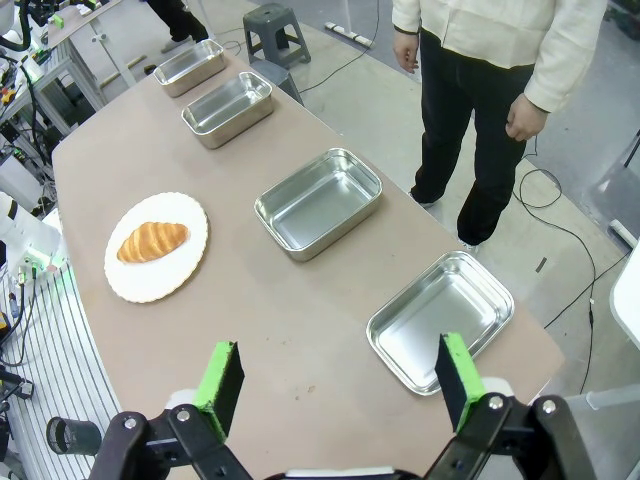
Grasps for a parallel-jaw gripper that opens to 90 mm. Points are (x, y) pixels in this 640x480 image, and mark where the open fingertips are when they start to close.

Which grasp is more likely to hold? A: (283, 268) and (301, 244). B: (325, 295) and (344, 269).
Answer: A

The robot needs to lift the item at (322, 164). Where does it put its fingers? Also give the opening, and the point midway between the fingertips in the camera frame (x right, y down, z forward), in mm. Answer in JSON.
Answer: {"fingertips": [[265, 251], [289, 229]], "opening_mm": 51, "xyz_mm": [-68, -11, 569]}

